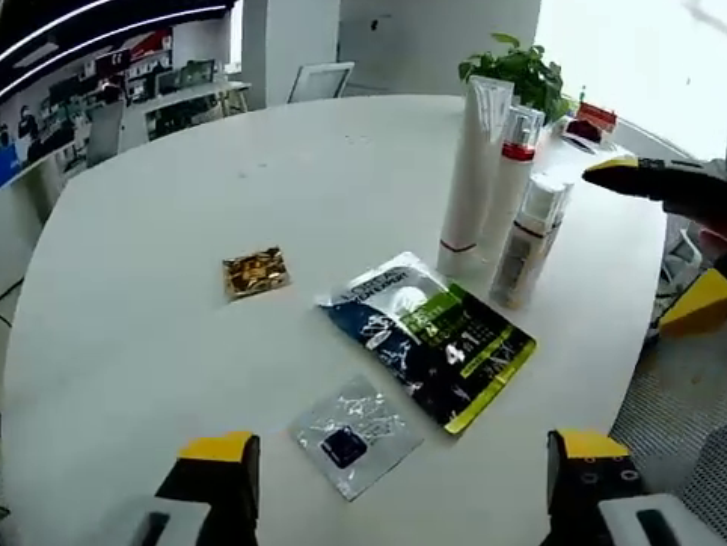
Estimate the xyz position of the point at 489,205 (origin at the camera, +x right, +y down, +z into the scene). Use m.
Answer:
(0.118, -0.065, 0.282)

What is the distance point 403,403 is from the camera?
205mm

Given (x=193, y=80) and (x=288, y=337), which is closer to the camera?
(x=288, y=337)

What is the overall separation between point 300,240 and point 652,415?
0.387 m

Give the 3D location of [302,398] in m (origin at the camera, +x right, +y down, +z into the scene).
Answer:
(-0.044, 0.086, 0.207)

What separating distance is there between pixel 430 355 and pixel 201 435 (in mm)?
180

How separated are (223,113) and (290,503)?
3489 millimetres

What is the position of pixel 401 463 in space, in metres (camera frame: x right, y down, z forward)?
(0.021, 0.118, 0.172)

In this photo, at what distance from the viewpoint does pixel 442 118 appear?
2.977 feet

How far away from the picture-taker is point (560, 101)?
0.801 meters

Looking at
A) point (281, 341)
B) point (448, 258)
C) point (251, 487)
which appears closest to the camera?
point (251, 487)

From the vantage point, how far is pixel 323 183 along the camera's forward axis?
47.0 cm

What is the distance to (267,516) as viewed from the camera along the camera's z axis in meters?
0.142

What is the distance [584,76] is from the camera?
5.313 feet

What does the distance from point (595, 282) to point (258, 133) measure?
2.494 ft

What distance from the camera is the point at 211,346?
0.238m

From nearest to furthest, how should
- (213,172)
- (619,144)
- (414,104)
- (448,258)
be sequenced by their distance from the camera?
(448,258) → (213,172) → (414,104) → (619,144)

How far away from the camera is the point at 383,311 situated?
0.865 feet

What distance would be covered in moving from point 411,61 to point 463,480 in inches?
132.81

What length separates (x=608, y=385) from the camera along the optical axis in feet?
0.667

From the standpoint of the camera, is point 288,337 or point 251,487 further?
point 288,337

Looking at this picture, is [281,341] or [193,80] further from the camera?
[193,80]

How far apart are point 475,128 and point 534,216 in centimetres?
8.2
